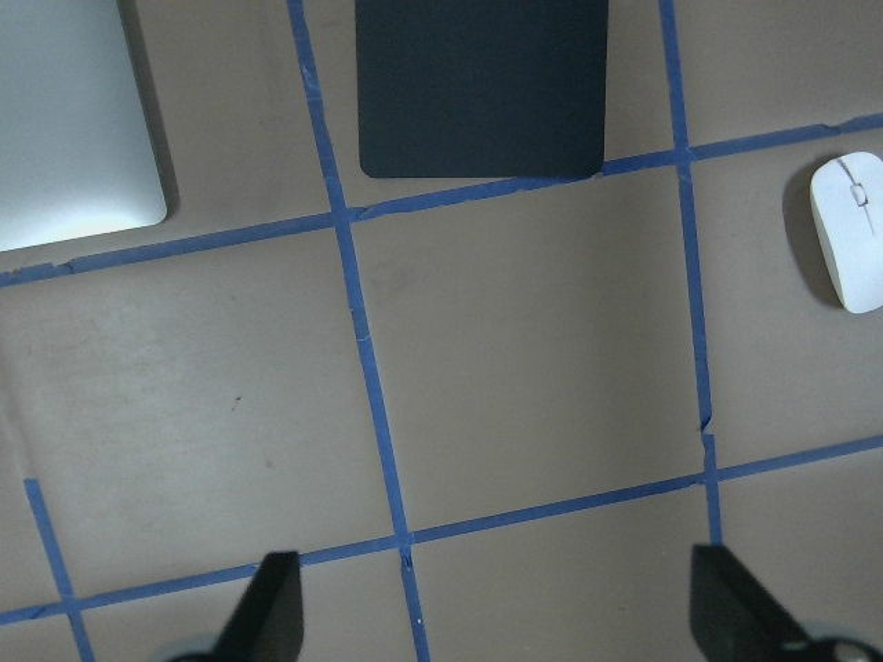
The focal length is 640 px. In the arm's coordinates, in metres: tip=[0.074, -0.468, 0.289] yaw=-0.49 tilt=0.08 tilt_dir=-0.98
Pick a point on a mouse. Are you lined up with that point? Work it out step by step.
Mouse: pixel (847, 185)
Spot straight below the gripper: (434, 359)
Offset right in the image ≈ 0.285 m
Offset up in the image ≈ 0.117 m
Image right, in the arm's axes = (cos(yaw), sin(yaw)) = (cos(-0.49), sin(-0.49)) = (0.882, -0.471)
Image up, in the arm's axes = (-sin(yaw), cos(yaw)) = (0.471, 0.882)
Move = offset right × image right + offset up × image up = 0.285 × (0.882, -0.471) + 0.117 × (0.471, 0.882) = (0.306, -0.031) m
New position = tip + move = (0.074, -0.468) + (0.306, -0.031) = (0.380, -0.499) m
Distance to move = √(0.306² + (-0.031)²) = 0.308 m
Lined up (within 0.02 m)? 0.308 ≥ 0.02, so no
